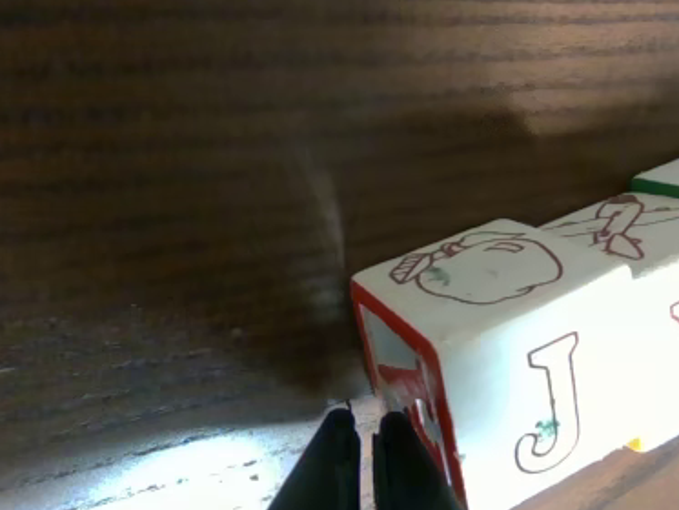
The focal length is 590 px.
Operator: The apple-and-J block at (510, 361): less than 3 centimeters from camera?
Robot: no
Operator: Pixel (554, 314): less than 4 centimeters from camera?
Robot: no
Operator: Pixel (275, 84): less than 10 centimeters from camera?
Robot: yes
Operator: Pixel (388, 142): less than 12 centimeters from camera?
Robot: yes
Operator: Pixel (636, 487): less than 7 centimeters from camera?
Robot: no
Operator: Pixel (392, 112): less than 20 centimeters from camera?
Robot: yes
